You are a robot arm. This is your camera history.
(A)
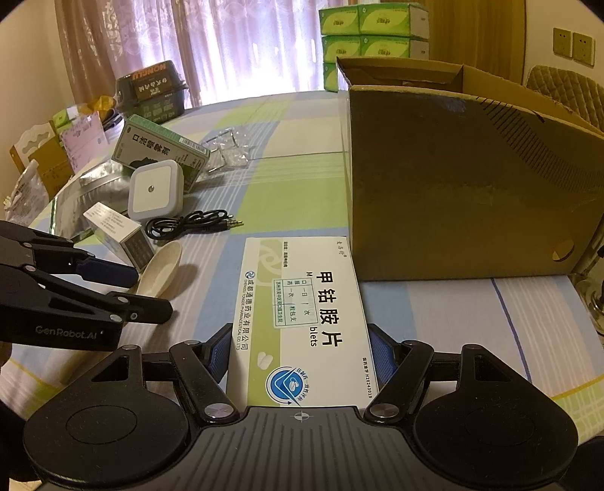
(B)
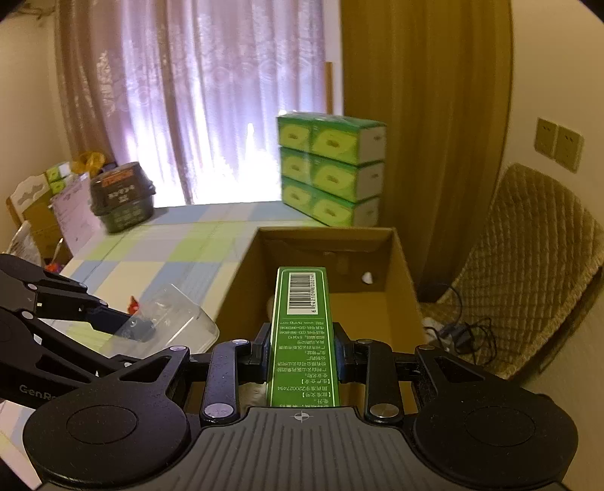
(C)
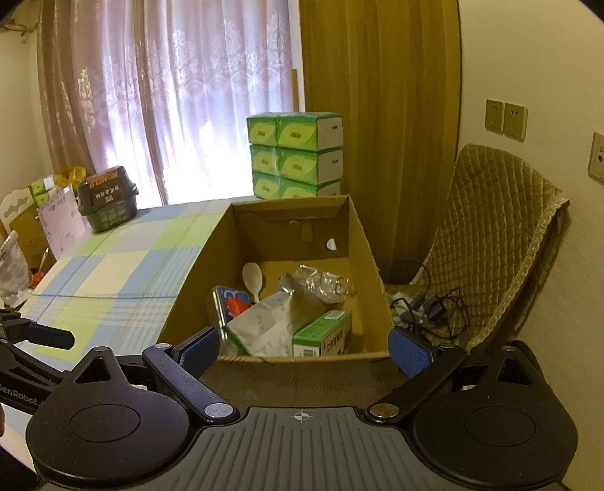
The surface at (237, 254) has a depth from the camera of 51.0 cm.
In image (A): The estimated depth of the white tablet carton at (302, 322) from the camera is 12.9 cm.
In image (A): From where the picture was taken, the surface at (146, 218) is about 26.8 cm away.
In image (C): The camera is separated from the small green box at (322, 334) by 26.5 cm.
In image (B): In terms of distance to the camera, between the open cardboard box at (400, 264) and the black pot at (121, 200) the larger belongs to the black pot.
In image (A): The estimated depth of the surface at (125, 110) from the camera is 56.3 cm.
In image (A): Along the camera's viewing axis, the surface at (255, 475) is 4.0 cm out.
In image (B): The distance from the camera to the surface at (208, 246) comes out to 63.5 cm.
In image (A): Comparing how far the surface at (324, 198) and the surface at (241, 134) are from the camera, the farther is the surface at (241, 134).
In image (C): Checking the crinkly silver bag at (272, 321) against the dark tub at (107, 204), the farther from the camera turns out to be the dark tub.
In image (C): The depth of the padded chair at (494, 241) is 57.3 cm.
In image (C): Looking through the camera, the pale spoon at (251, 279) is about 48.9 cm away.
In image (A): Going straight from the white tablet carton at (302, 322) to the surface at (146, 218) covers 22.7 cm.
